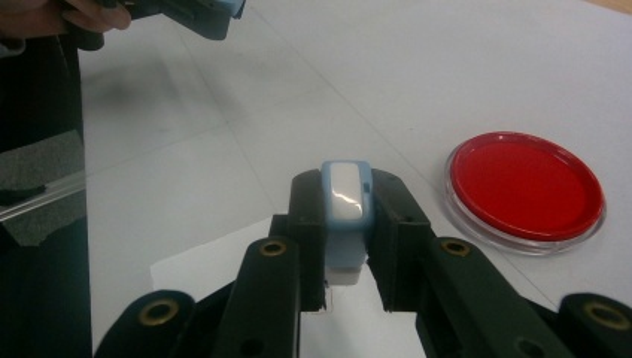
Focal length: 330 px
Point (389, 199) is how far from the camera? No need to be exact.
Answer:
about 0.09 m
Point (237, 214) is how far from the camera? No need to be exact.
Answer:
about 0.20 m
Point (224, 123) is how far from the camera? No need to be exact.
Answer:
about 0.25 m
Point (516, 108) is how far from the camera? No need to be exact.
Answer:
about 0.24 m
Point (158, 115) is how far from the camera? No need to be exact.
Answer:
about 0.27 m
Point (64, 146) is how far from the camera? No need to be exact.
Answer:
about 1.23 m
